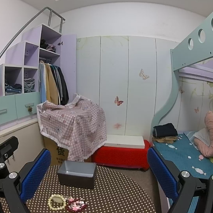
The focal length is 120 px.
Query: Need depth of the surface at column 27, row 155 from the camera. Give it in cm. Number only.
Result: 92.9
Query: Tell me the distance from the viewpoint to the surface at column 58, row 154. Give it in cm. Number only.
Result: 117.2
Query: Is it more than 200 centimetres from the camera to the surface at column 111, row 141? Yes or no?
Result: No
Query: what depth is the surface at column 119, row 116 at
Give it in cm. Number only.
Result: 174.1
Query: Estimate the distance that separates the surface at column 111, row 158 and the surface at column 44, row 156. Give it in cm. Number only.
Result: 151.3
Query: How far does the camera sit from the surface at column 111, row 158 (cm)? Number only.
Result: 146.2
